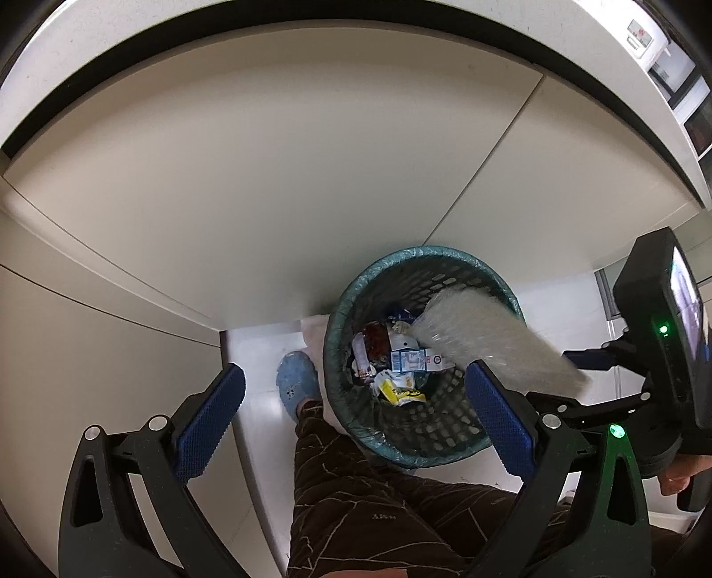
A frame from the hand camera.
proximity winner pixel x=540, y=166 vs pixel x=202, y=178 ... Pixel x=202, y=178.
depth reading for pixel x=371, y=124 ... 147 mm.
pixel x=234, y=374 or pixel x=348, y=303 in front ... Pixel x=234, y=374.
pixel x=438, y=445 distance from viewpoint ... 304 mm.
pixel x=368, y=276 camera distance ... 313 mm.
